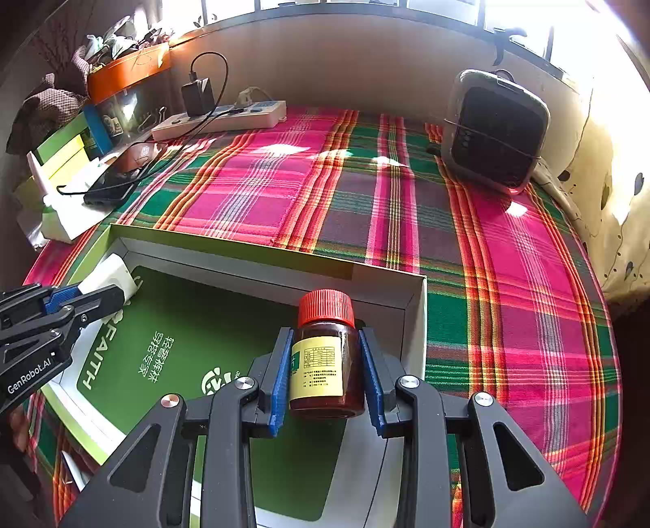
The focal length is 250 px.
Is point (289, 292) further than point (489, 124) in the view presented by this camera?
No

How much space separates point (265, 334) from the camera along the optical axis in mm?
138

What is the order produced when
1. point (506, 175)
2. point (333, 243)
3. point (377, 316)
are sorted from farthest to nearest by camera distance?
1. point (506, 175)
2. point (333, 243)
3. point (377, 316)

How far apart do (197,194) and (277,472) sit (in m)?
0.245

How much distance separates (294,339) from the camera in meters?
0.107

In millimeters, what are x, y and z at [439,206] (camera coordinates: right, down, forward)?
(109, -62, 211)

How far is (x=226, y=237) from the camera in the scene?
0.610ft

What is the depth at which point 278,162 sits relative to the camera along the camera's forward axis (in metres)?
0.254

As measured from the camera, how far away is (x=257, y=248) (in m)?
0.133

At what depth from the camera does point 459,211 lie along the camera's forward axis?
0.209 m

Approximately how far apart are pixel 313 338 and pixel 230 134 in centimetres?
34.8

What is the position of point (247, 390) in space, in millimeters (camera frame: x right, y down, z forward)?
(-25, 39, 73)

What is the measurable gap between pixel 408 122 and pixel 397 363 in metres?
0.403

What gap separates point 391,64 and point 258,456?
0.522 metres

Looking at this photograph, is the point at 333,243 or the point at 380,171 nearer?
the point at 333,243

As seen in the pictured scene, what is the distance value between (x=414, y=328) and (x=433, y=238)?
0.098 meters

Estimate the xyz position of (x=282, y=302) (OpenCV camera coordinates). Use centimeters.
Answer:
(-2.5, 1.8, 15.0)

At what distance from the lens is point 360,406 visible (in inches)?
3.48

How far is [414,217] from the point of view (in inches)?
7.88

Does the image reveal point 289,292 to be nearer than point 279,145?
Yes

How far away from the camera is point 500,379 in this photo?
0.383ft

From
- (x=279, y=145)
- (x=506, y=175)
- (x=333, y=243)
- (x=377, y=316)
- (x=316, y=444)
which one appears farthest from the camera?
(x=279, y=145)

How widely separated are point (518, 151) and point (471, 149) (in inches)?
2.22
